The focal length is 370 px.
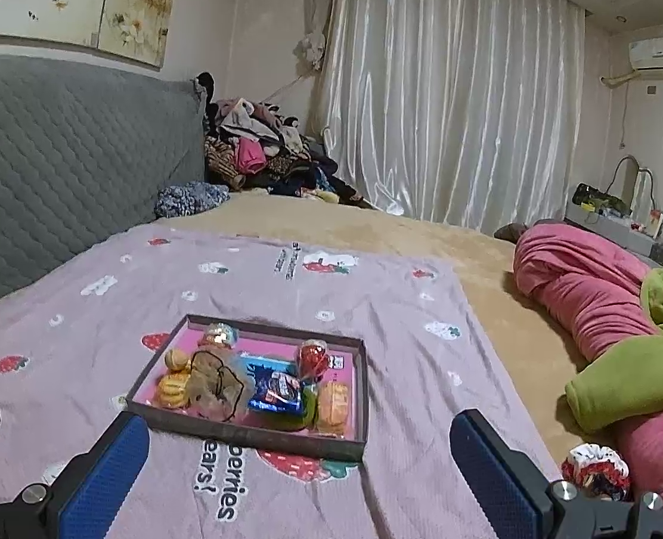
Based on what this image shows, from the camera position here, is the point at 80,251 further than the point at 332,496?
Yes

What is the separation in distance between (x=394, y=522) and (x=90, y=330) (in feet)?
1.850

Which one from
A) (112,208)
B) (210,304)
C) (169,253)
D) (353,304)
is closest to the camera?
(210,304)

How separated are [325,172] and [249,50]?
50.82 inches

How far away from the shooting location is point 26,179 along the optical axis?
65.6 centimetres

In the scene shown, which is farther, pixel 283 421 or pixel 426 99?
pixel 426 99

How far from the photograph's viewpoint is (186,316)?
0.593 m

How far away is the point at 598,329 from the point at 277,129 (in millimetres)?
1978

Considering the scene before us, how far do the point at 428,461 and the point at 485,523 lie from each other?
110 millimetres

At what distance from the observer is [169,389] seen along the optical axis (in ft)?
1.386

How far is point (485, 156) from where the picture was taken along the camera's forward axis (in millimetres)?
2655

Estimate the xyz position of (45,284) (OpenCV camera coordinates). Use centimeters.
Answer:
(-63.2, 1.5, 63.4)

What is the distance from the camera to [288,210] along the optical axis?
1.567 m

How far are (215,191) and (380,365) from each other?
1.275m

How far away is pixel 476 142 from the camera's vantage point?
8.600 ft

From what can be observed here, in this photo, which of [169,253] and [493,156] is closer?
[169,253]

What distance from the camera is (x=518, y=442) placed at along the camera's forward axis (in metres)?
0.436

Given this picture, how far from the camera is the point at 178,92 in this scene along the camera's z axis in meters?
1.572

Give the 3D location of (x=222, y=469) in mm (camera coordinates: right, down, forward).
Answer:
(-121, 223, 353)

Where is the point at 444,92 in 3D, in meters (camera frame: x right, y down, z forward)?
(0.875, -1.362, 2.482)

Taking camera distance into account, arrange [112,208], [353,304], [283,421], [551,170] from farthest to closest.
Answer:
1. [551,170]
2. [112,208]
3. [353,304]
4. [283,421]

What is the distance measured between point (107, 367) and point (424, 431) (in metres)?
0.470

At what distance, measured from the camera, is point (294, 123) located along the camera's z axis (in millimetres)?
2489
